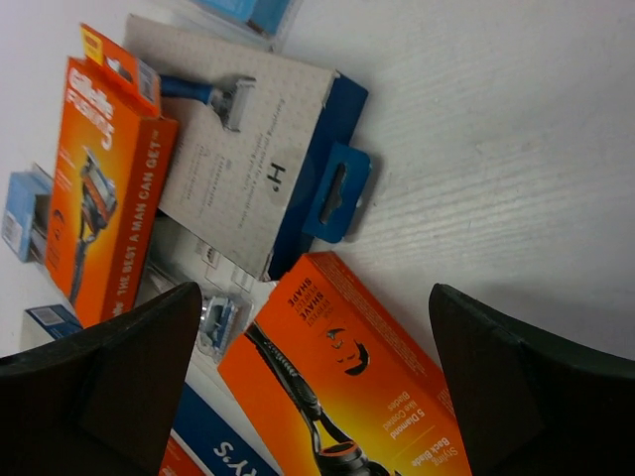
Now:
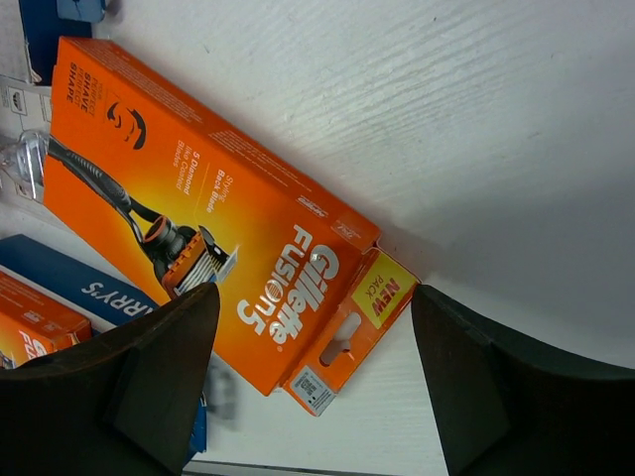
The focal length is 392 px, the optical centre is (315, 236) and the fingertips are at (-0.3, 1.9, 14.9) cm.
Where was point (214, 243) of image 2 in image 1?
out of view
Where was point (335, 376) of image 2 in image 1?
out of view
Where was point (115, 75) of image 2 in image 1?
[350, 306]
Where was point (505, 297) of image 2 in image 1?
out of view
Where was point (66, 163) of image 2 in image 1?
[261, 349]
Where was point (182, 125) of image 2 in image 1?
[410, 376]
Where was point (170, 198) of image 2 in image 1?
[369, 431]
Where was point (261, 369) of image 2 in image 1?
out of view
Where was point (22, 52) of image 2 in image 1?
[264, 256]
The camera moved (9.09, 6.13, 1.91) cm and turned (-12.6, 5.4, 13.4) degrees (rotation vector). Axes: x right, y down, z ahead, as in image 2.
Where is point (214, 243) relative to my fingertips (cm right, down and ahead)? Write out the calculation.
Same point in image 1: out of view, so can't triangulate
Depth by eye ≈ 17.6 cm
Right of the camera = (x - centre x) × depth / focal length = (214 - 315) × 17.6 / 392 = -4.5 cm
Down from the camera = (y - centre y) × depth / focal length = (243 - 236) × 17.6 / 392 = 0.3 cm
From the fingertips = (right, down, depth) - fingertips = (-4.5, 0.3, 17.6) - (-0.3, 1.9, 14.9) = (-4.2, -1.6, 2.7) cm
Would closing now pinch that exact spot? no
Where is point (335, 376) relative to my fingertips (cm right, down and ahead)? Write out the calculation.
Same point in image 1: out of view, so can't triangulate
Depth by eye ≈ 17.9 cm
Right of the camera = (x - centre x) × depth / focal length = (335 - 315) × 17.9 / 392 = 0.9 cm
Down from the camera = (y - centre y) × depth / focal length = (376 - 236) × 17.9 / 392 = 6.4 cm
From the fingertips = (right, down, depth) - fingertips = (0.9, 6.4, 17.9) - (-0.3, 1.9, 14.9) = (1.2, 4.5, 3.0) cm
Would closing now pinch that exact spot? no
